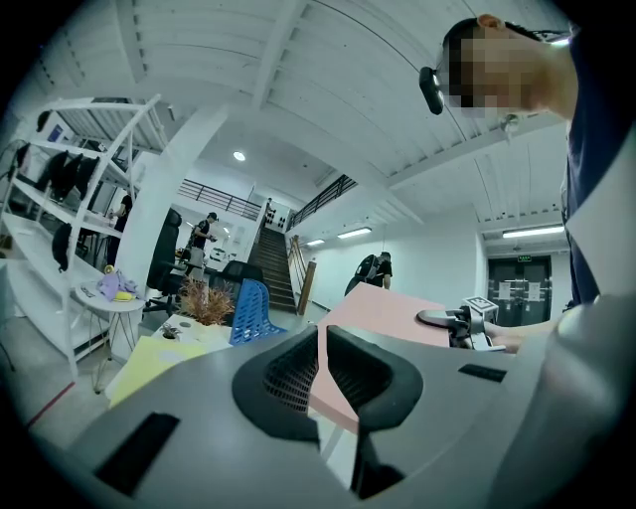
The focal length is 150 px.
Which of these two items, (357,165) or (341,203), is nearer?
(357,165)

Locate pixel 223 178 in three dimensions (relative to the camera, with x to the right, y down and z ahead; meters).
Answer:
(-3.784, -3.080, 4.989)

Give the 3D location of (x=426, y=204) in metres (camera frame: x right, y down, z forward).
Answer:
(1.892, -0.905, 2.220)

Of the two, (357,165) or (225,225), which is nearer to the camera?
(357,165)

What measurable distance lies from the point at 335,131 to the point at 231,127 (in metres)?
3.823

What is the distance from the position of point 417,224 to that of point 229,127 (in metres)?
5.445

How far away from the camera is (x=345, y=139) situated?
1.540 m

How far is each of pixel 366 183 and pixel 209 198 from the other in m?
5.703

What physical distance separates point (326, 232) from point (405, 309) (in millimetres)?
4478

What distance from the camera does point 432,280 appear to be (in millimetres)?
2156

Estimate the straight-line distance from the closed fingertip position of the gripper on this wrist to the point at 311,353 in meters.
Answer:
0.026

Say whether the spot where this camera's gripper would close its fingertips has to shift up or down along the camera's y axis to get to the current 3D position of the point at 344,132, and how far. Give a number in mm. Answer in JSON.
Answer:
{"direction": "up", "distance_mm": 1488}

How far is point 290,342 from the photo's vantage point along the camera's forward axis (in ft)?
0.256

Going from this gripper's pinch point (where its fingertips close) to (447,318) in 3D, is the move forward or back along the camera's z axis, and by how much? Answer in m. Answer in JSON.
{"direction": "forward", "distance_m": 0.116}

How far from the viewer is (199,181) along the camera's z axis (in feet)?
14.953

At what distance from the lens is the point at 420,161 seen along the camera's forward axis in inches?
58.24

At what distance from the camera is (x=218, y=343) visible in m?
0.502

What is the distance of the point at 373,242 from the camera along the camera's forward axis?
3.581 metres

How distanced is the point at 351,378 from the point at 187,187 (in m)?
7.161

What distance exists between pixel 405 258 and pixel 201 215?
6628mm

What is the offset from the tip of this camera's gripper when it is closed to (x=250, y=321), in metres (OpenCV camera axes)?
(-0.284, 0.216, 0.446)

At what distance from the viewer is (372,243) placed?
360.3 cm

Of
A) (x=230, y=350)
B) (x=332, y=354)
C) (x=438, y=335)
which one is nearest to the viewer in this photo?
(x=230, y=350)

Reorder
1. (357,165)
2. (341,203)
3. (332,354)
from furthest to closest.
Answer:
1. (341,203)
2. (357,165)
3. (332,354)

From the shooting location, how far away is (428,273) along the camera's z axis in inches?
88.69

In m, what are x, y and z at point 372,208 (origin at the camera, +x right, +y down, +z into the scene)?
(1.068, -0.951, 2.822)

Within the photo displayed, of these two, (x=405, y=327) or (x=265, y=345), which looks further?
(x=405, y=327)
